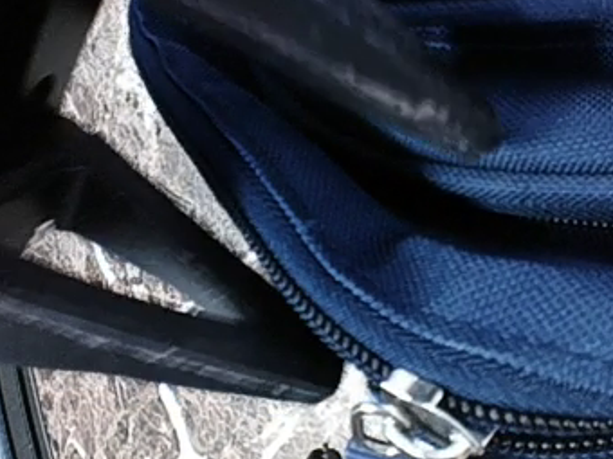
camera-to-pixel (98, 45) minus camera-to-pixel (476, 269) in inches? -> 7.9
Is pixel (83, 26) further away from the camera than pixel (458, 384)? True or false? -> True.
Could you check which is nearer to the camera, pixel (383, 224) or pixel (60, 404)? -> pixel (383, 224)
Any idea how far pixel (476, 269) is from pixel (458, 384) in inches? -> 0.6
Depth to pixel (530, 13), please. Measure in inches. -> 3.0
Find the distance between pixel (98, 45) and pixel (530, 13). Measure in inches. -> 9.5
